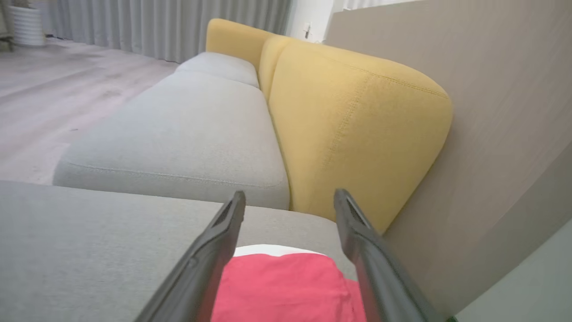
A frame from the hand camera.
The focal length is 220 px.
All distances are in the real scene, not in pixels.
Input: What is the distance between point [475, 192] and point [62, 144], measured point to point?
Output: 62.9 inches
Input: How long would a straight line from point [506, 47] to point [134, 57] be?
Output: 141.4 inches
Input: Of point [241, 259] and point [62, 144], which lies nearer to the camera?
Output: point [241, 259]
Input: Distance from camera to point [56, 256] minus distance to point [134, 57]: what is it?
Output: -98.7 inches
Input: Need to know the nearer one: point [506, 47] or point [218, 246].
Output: point [218, 246]
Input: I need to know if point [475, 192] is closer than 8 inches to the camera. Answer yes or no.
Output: no
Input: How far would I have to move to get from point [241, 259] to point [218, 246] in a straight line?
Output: 8.1 inches
